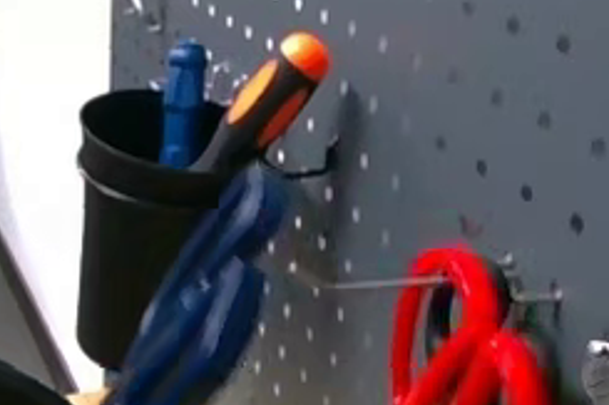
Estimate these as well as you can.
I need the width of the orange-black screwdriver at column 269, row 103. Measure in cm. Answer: Approximately 2.6 centimetres
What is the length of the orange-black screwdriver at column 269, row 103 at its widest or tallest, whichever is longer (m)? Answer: Approximately 0.067 metres
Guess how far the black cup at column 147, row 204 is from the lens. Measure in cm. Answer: Approximately 42.1 centimetres
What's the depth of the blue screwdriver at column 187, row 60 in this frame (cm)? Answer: Approximately 44.2 centimetres
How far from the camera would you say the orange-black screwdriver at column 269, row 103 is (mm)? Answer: Approximately 409 millimetres
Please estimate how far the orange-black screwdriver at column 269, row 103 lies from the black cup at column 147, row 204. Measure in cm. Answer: Approximately 6.7 centimetres
